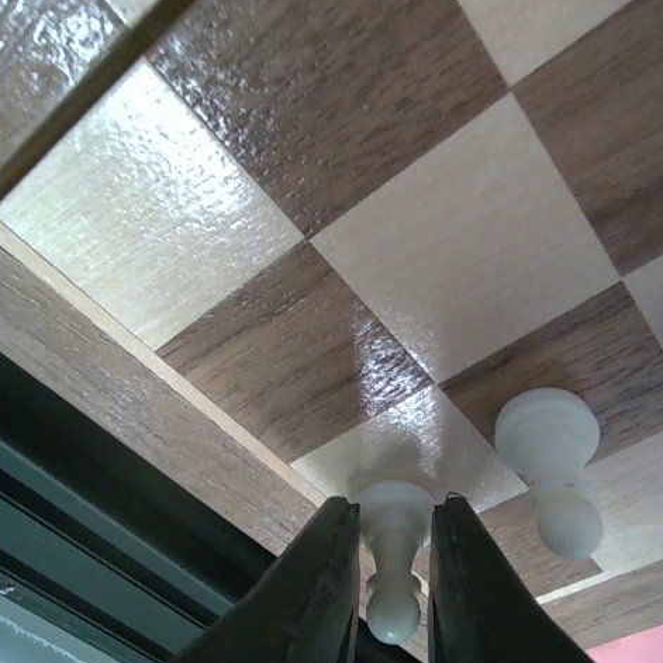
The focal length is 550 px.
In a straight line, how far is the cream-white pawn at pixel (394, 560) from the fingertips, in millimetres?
7 mm

